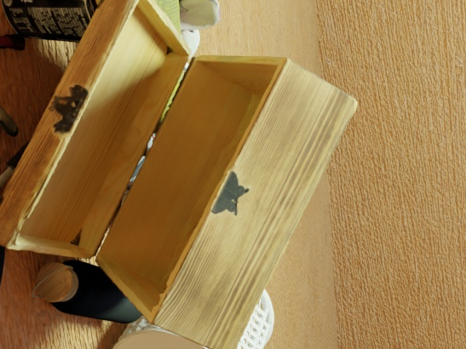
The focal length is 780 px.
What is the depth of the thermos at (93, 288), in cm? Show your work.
Opposite edges: (33, 292), (141, 314)
True size parallel to the image plane ≈ 13.0 cm
Size in pixels = √((141 − 33)² + (314 − 292)²) = 110 px
Depth = focal length × true size ÷ size in pixels = 780 × 13.0 ÷ 110 = 92.2 cm
